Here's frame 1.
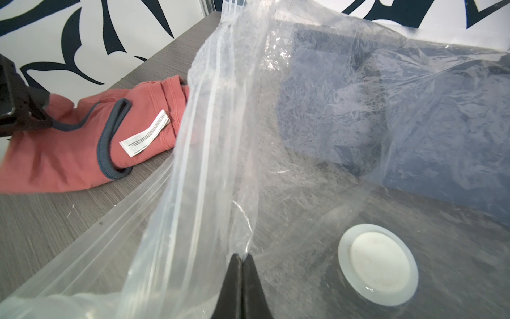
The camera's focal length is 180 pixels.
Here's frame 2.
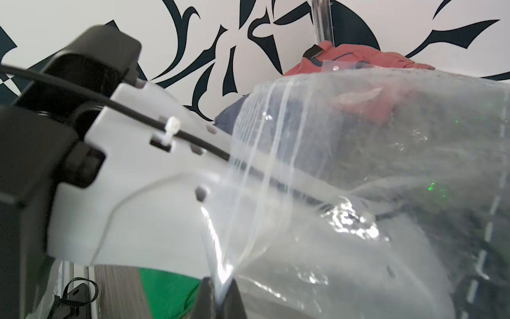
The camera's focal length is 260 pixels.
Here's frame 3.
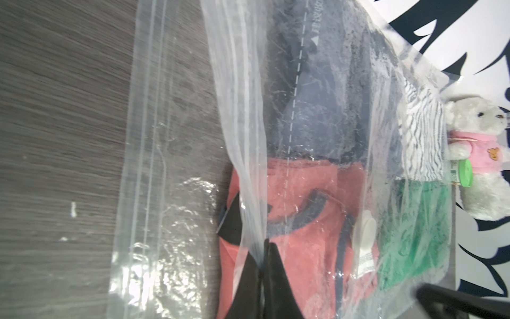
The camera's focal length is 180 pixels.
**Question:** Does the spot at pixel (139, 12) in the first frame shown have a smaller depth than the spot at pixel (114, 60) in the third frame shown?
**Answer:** No.

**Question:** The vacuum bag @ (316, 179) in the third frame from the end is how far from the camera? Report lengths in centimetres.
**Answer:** 20.3

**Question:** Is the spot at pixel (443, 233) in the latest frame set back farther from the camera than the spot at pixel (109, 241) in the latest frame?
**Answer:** Yes.

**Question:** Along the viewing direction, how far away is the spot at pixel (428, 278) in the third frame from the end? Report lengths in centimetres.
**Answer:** 14.3

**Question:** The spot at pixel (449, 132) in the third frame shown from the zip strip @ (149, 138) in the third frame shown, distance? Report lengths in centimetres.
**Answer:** 73.7

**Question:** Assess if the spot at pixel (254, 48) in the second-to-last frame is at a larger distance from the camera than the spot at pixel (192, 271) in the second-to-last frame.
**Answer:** Yes.

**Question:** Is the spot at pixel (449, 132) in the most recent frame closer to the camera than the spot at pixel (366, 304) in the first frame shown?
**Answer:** No.

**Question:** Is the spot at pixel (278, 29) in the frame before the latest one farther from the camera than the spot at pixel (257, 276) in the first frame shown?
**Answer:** Yes.

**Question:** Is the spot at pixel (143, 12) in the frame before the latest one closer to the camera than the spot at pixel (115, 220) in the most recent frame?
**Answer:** No.

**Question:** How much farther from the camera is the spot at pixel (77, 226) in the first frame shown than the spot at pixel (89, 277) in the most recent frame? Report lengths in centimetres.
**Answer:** 11.1

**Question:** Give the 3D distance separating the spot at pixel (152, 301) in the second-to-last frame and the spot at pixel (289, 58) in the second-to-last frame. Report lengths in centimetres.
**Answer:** 59.7

